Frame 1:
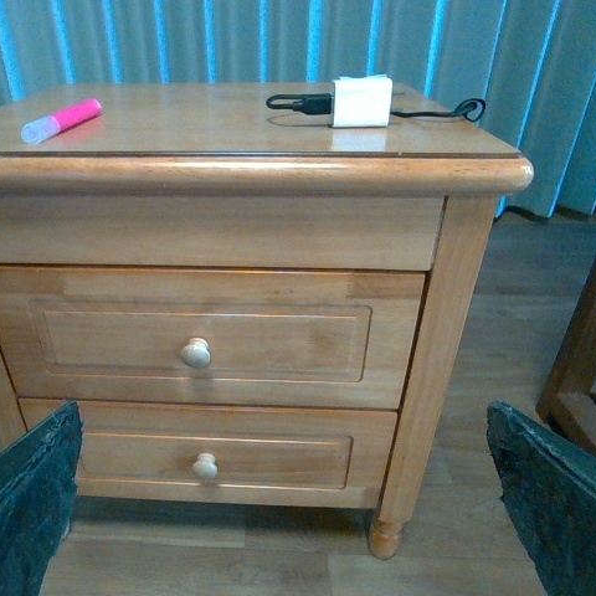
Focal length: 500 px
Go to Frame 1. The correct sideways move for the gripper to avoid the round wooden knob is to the right.
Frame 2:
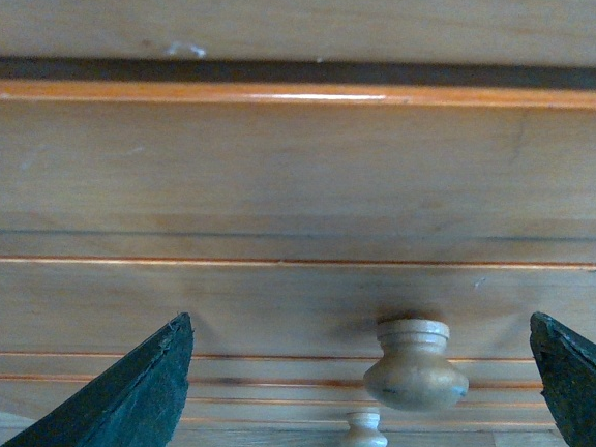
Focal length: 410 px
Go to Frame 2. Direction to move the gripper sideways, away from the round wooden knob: left.
